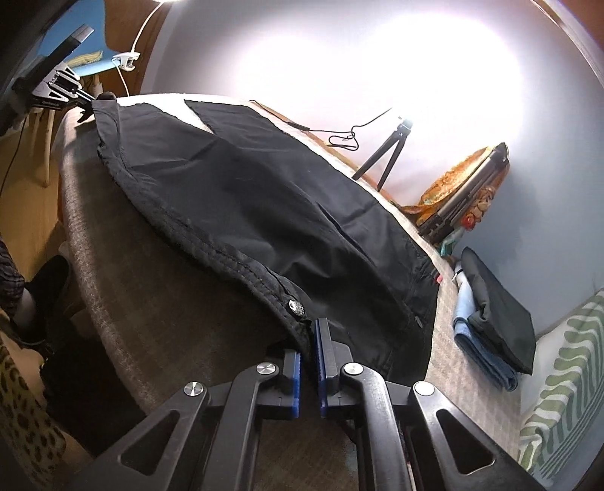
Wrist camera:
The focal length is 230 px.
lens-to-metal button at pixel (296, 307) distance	115 mm.
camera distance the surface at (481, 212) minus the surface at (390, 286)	130 mm.
